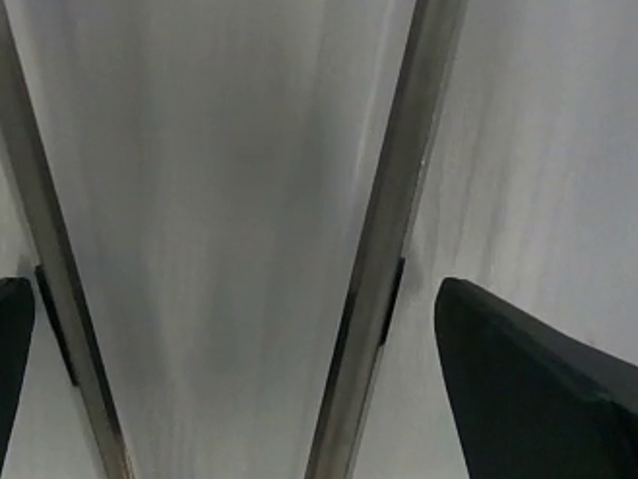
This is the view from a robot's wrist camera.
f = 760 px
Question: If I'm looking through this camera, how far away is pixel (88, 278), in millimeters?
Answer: 149

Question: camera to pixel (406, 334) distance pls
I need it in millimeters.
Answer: 165

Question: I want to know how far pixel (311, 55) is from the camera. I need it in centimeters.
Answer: 14.5

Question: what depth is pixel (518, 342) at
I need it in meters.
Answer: 0.114

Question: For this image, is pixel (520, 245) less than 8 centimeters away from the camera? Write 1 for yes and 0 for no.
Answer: 0

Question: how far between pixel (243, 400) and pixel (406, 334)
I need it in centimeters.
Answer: 3.7

